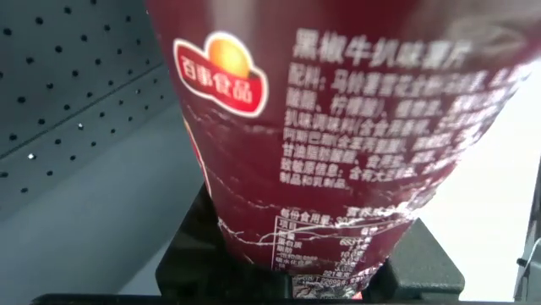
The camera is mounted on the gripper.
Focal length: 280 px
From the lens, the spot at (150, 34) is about 299mm away.
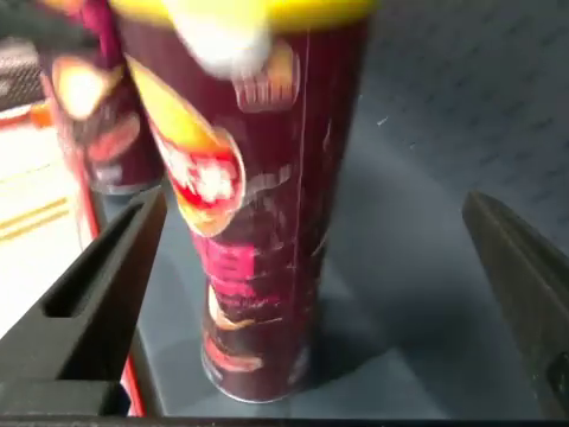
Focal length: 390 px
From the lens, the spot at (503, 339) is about 257mm away.
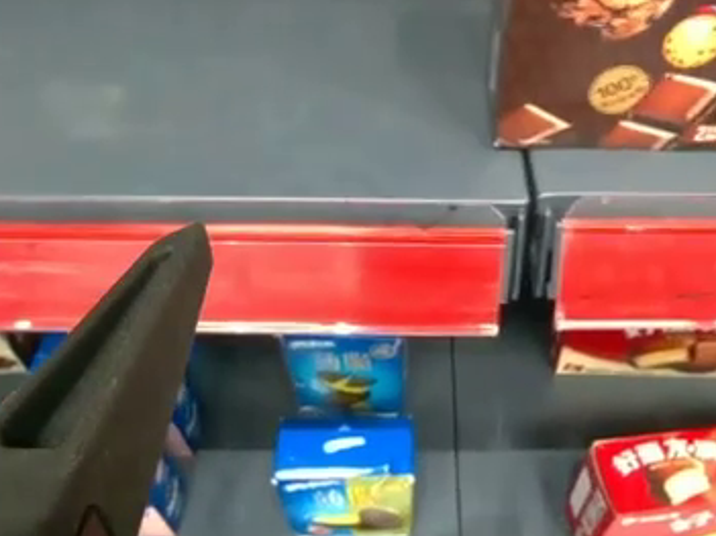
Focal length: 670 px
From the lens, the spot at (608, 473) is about 441mm away.
